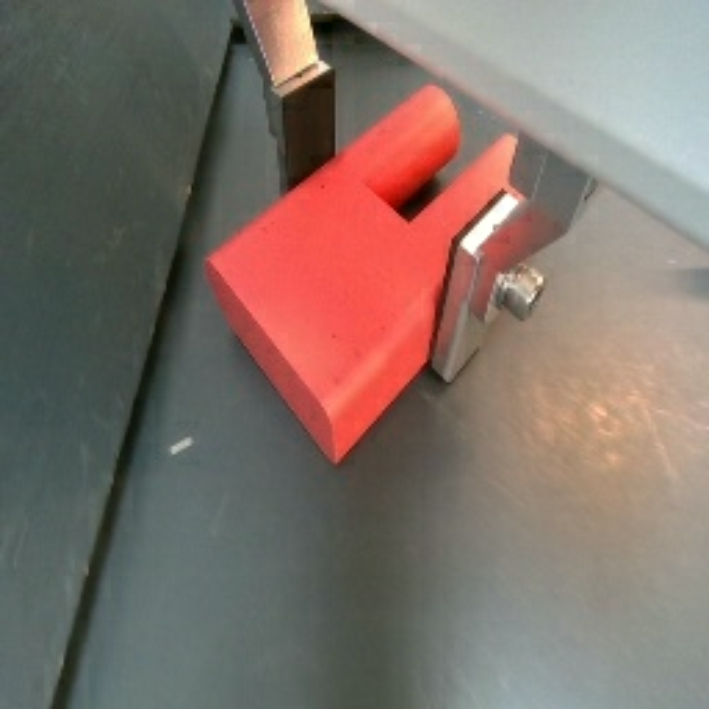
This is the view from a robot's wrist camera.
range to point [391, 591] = 110 millimeters
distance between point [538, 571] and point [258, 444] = 81 millimeters
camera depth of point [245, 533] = 118 millimeters
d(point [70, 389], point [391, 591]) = 94 millimeters
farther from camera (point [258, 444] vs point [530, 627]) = point [258, 444]
